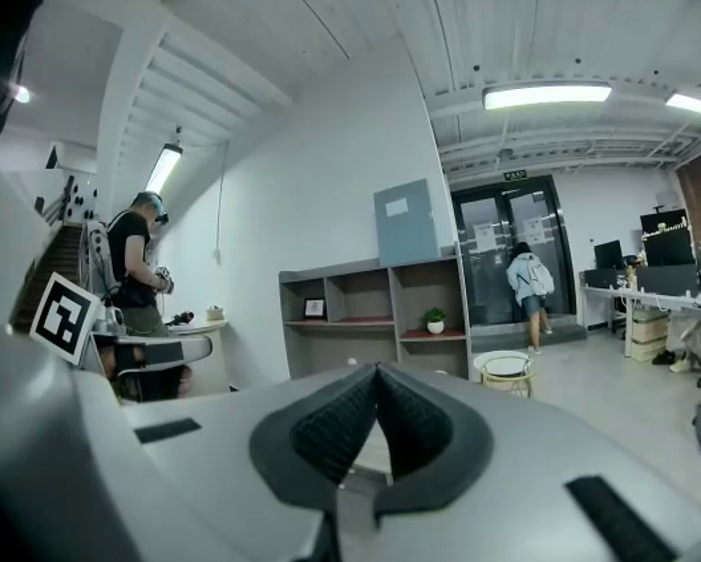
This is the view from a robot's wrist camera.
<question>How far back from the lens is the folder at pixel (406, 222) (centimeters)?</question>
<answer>~73.7cm</answer>
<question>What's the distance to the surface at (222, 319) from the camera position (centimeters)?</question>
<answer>~159.6cm</answer>
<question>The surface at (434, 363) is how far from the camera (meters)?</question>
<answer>~0.812m</answer>
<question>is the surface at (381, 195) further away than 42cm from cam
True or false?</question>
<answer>true</answer>
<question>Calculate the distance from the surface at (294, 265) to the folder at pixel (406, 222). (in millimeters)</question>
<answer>~760mm</answer>
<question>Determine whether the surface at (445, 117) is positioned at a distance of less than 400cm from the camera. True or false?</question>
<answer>true</answer>
